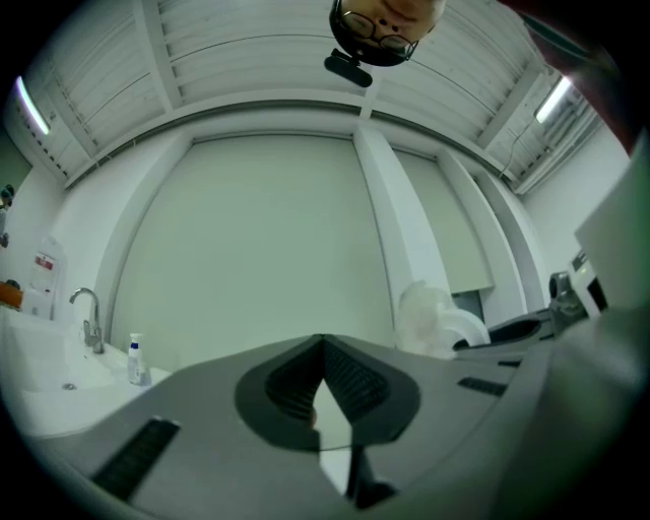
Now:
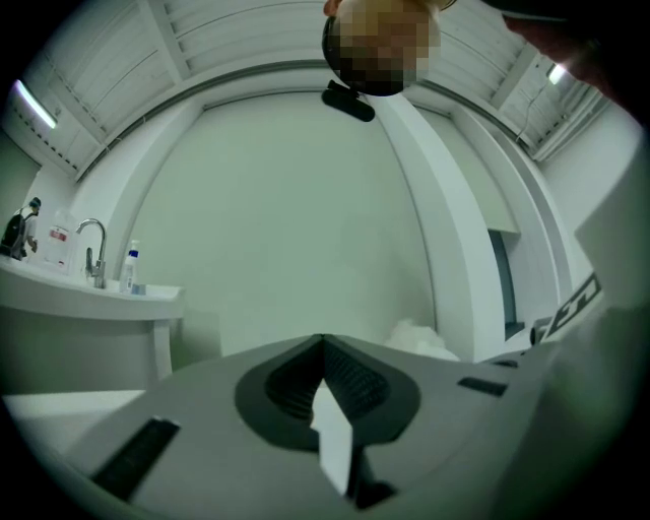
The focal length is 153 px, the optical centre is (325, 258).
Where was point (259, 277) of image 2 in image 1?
hidden
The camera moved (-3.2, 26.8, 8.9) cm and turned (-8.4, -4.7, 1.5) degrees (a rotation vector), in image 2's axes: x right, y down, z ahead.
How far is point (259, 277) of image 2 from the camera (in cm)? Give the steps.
Same point in image 1: hidden, so can't triangulate
Depth by eye ~ 47.9 cm
